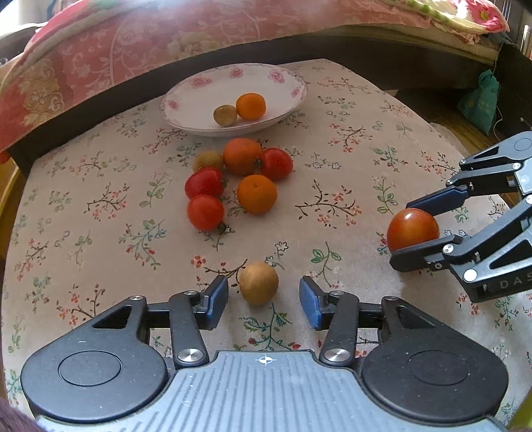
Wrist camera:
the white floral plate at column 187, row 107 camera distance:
28.9 centimeters.
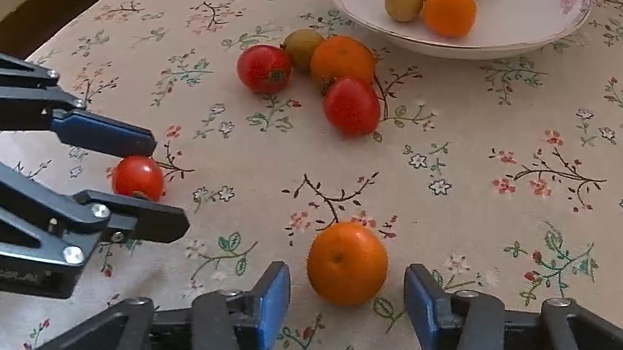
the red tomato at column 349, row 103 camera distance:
20.7 centimeters.
